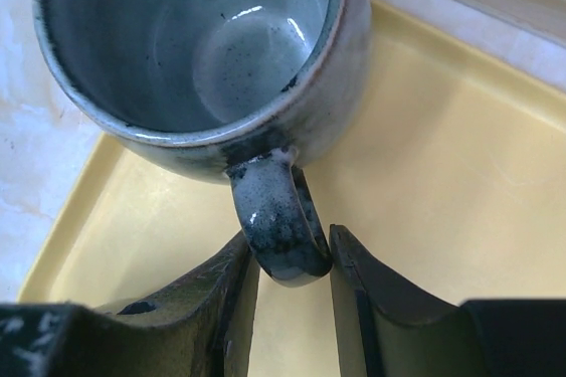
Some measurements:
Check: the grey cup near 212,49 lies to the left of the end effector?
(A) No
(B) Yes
(B) Yes
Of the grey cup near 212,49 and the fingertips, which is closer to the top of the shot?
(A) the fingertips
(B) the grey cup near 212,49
(B) the grey cup near 212,49
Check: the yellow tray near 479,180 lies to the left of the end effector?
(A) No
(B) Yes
(A) No
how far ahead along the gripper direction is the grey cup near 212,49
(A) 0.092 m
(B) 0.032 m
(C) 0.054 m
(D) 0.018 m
(C) 0.054 m
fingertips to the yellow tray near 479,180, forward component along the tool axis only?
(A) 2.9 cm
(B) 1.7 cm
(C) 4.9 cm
(A) 2.9 cm
